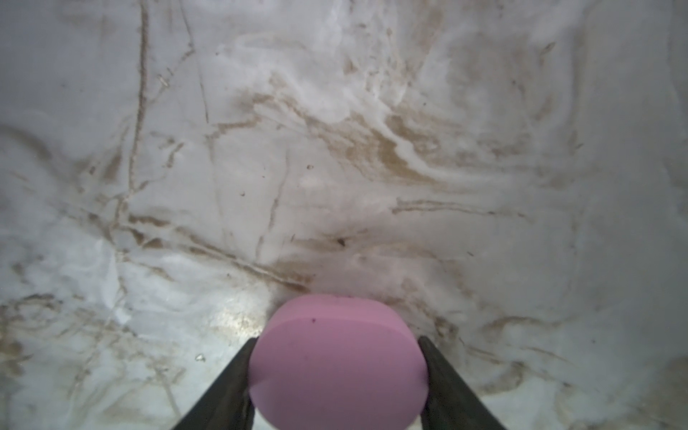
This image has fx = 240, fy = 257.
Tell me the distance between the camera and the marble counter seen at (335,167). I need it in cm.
9.7 centimeters
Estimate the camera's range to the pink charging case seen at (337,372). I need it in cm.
7.6 centimeters
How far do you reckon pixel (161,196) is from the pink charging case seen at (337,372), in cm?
9.2 centimeters
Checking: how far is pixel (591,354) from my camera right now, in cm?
10.3 centimeters
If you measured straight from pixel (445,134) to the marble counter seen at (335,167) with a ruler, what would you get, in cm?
4.5 centimeters
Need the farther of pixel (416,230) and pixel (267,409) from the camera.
pixel (416,230)
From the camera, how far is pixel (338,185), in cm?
9.8 centimeters
